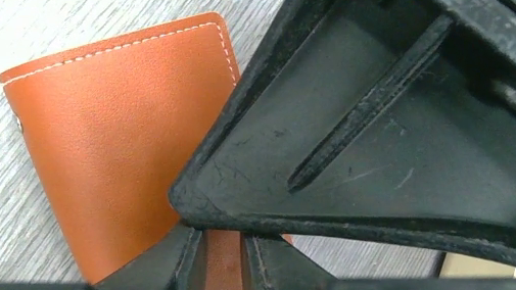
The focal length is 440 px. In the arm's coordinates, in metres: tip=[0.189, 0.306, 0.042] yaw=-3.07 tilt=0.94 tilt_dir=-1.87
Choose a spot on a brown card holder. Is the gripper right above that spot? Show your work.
Brown card holder: at (119, 100)
Where the gripper would land: (220, 213)
Error right in the image ≈ -0.034 m
Error up in the image ≈ 0.037 m
Image right, in the arm's axes = (cos(yaw), sin(yaw)) = (cos(-3.07), sin(-3.07)) = (-0.997, -0.072)
Image up, in the arm's axes = (-sin(yaw), cos(yaw)) = (0.072, -0.997)
Move = error right × image right + error up × image up = -0.034 × (-0.997, -0.072) + 0.037 × (0.072, -0.997) = (0.037, -0.034) m
Target = tip + move = (0.189, 0.306) + (0.037, -0.034) = (0.226, 0.272) m
Length of the move = √(0.037² + (-0.034)²) = 0.050 m
Lined up (within 0.02 m)? 0.050 ≥ 0.02, so no
